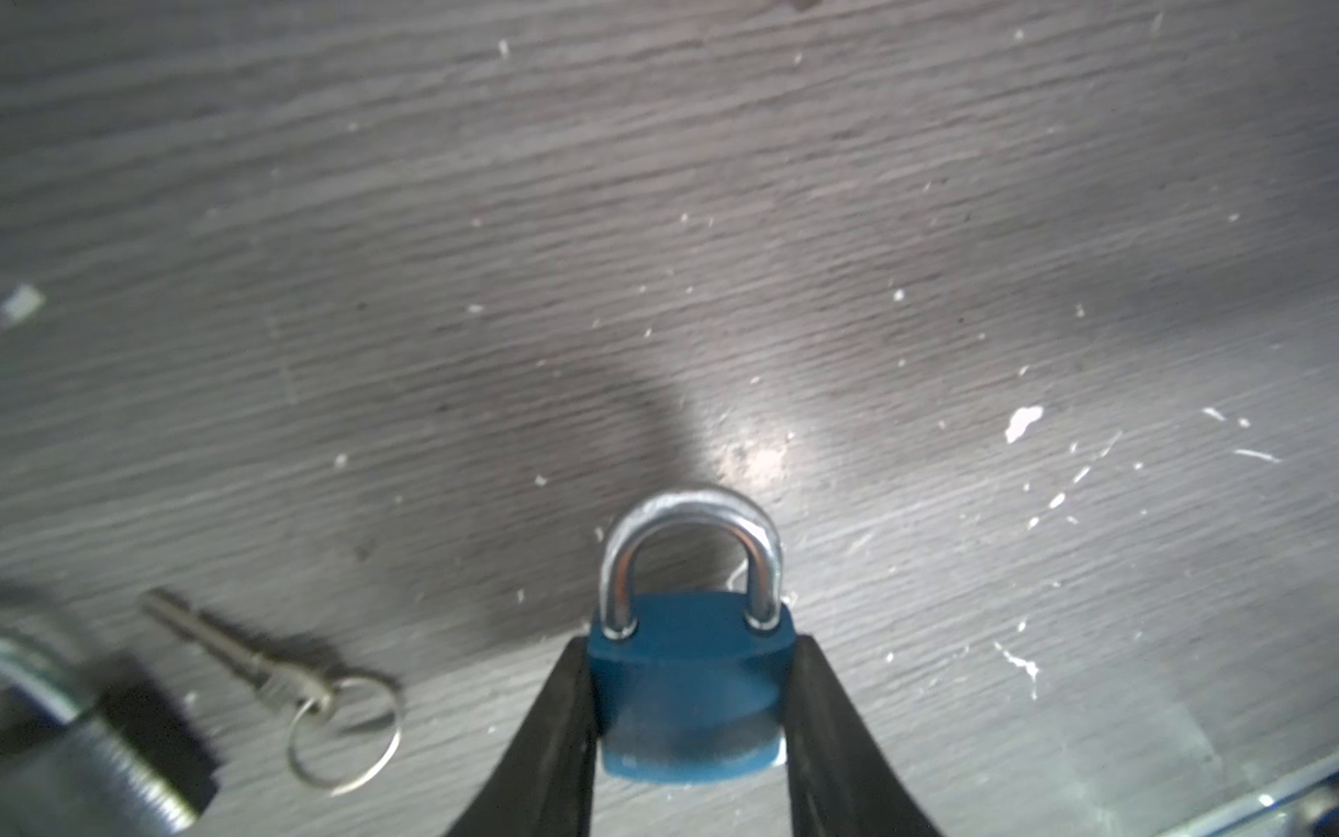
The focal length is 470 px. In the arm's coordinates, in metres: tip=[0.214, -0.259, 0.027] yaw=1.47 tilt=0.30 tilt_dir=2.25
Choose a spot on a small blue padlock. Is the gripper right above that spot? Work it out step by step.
Small blue padlock: at (688, 694)
Going straight down, the gripper lands at: (683, 670)
Gap right in the picture ≈ -0.003 m
Gap up in the picture ≈ 0.006 m (measured in the arm's xy plane; from this camera angle, the point appears below the landing spot)
Picture right, in the arm's axes = (cos(yaw), sin(yaw)) = (cos(1.47), sin(1.47)) = (0.101, 0.995)
Picture up, in the arm's axes = (-sin(yaw), cos(yaw)) = (-0.995, 0.101)
Move = gap right · picture right + gap up · picture up = -0.003 · (0.101, 0.995) + 0.006 · (-0.995, 0.101) = (-0.006, -0.002) m
Goal = tip + move = (0.214, -0.259) + (-0.006, -0.002) = (0.208, -0.261) m
Distance to move = √((-0.006)² + (-0.002)²) = 0.006 m
Lined up (within 0.02 m)? 0.006 < 0.02, so yes
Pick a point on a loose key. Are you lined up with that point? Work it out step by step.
Loose key: at (238, 653)
Going straight down, the gripper lands at: (683, 670)
Gap right in the picture ≈ -0.086 m
Gap up in the picture ≈ 0.004 m
Picture right, in the arm's axes = (cos(yaw), sin(yaw)) = (cos(1.47), sin(1.47)) = (0.101, 0.995)
Picture up, in the arm's axes = (-sin(yaw), cos(yaw)) = (-0.995, 0.101)
Move = gap right · picture right + gap up · picture up = -0.086 · (0.101, 0.995) + 0.004 · (-0.995, 0.101) = (-0.013, -0.085) m
Goal = tip + move = (0.214, -0.259) + (-0.013, -0.085) = (0.201, -0.344) m
Distance to move = √((-0.013)² + (-0.085)²) = 0.086 m
Lined up (within 0.02 m)? 0.086 ≥ 0.02, so no
